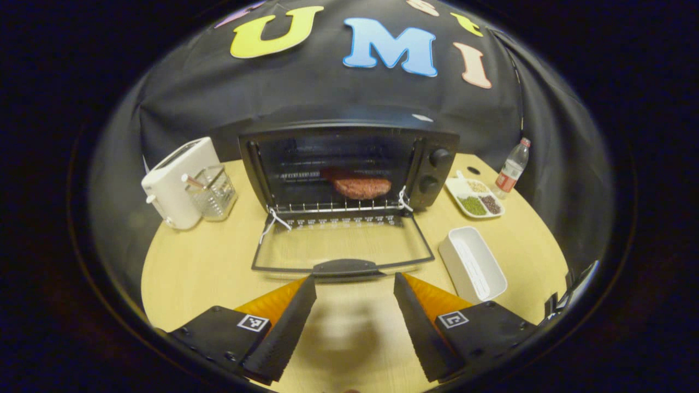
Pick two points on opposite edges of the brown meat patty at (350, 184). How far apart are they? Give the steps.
True size ≈ 11.3 cm
Endpoints: (327, 179), (387, 193)
Size in pixels = √((387 - 327)² + (193 - 179)²) = 62 px
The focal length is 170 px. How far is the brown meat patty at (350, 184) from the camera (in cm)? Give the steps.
Distance = focal length · true size / size in pixels = 170 · 11.3 / 62 = 31.0 cm
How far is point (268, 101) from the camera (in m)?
0.439
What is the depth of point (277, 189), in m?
0.334
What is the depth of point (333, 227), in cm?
33.9
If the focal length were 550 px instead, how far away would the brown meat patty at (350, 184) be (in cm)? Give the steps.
Distance = focal length · true size / size in pixels = 550 · 11.3 / 62 = 100.2 cm
